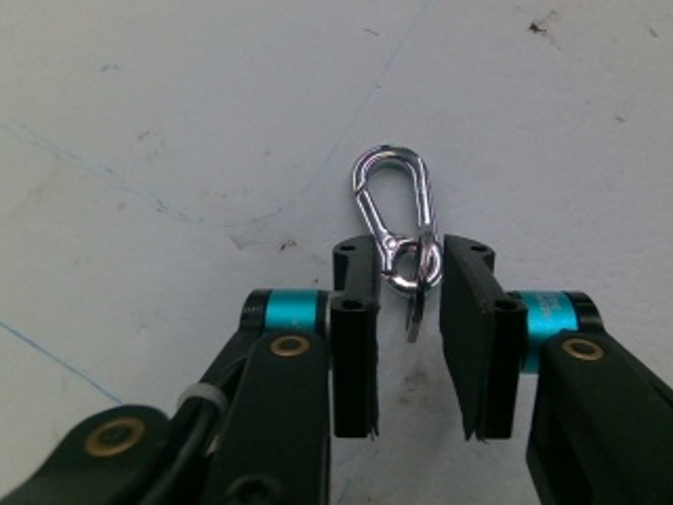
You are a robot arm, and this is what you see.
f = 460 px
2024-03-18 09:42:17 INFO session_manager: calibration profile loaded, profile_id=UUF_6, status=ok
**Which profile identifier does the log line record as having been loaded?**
UUF_6

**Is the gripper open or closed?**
The gripper is partly open, with a gap between its jaws.

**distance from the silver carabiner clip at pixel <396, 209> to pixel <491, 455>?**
2.9 in

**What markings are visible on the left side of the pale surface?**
Thin blue lines

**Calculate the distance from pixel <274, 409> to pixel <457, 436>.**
3.0 in

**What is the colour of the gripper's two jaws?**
Black

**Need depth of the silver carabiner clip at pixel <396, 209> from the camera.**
5.5 in

